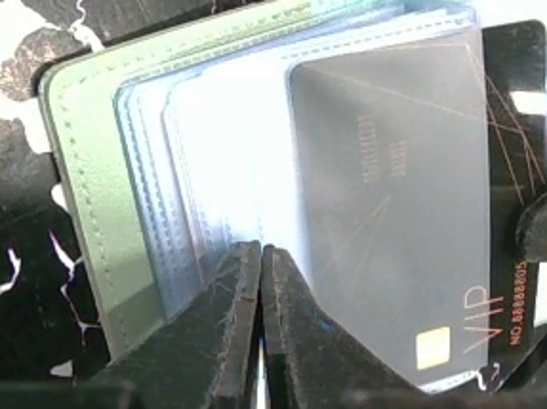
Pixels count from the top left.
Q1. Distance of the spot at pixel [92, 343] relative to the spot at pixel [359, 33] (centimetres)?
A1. ~7.8 centimetres

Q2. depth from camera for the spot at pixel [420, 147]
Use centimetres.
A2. Maybe 15.0 centimetres.

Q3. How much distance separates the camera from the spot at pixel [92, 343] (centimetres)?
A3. It's about 14.5 centimetres away.

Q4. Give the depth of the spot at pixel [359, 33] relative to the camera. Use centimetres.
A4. The depth is 13.8 centimetres.

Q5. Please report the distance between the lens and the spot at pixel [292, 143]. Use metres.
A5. Roughly 0.142 metres from the viewpoint.

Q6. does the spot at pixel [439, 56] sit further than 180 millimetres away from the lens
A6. no

